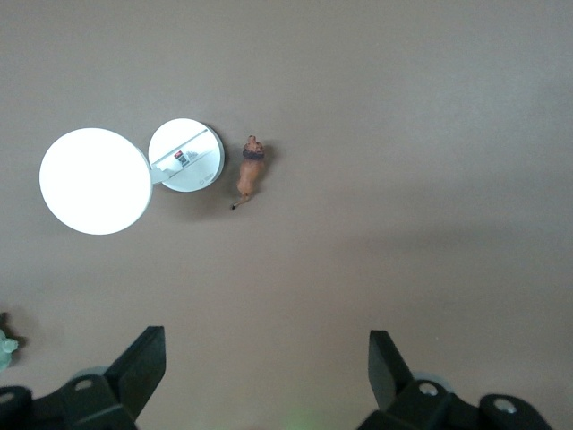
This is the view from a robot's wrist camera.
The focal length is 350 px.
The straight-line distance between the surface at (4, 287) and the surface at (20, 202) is 0.165 metres.
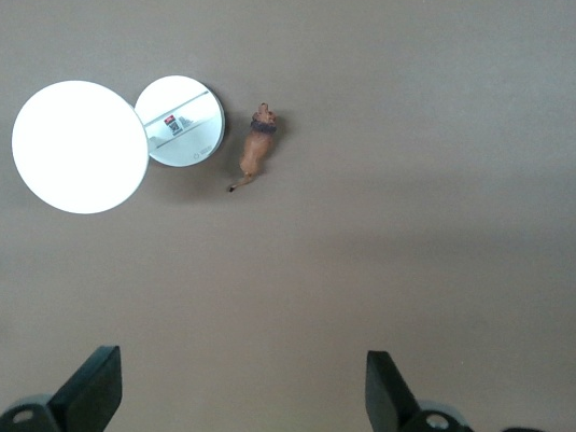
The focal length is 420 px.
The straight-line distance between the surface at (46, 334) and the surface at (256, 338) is 0.329 metres.
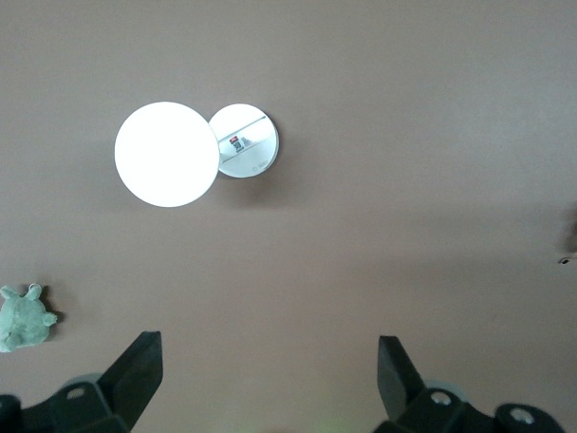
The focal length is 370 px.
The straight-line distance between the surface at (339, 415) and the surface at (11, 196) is 0.728 metres.
